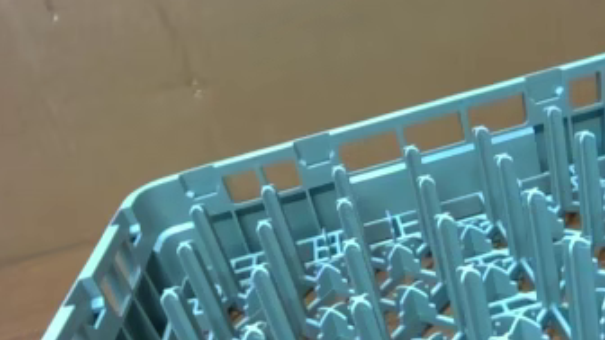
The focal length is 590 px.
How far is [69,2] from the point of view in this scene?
57.2 cm

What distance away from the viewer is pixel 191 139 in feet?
2.042

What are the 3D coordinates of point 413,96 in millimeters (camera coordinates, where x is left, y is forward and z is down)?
(-114, 589, -75)

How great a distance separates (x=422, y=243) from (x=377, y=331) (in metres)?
0.196

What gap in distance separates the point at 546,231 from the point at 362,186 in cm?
17.4

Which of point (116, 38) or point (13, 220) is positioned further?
point (13, 220)

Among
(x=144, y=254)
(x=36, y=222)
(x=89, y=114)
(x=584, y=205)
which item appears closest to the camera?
(x=584, y=205)

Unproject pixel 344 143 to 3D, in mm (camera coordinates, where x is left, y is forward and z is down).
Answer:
(-34, 460, -21)

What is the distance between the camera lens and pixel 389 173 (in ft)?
1.518

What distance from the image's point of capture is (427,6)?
554 mm

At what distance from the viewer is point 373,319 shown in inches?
10.46

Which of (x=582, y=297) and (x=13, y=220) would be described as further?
(x=13, y=220)

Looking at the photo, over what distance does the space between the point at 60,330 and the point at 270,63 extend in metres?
0.347

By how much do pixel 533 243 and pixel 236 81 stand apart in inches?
14.14

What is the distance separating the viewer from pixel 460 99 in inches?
17.34

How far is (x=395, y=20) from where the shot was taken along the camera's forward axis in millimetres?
561

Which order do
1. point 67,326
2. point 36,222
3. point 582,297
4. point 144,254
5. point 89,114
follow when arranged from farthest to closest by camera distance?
point 36,222 → point 89,114 → point 144,254 → point 67,326 → point 582,297

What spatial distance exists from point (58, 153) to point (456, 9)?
43.2 centimetres

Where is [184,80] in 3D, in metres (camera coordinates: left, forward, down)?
(0.115, 0.597, -0.089)

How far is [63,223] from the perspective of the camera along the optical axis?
672mm

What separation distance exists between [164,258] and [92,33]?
0.247 m

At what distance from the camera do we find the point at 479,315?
0.888 feet

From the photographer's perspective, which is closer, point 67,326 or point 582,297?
point 582,297
